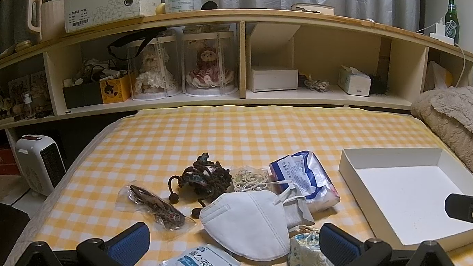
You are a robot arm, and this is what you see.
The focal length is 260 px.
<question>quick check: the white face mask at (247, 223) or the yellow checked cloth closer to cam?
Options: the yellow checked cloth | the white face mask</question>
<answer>the white face mask</answer>
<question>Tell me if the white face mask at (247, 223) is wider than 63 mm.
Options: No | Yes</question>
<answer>Yes</answer>
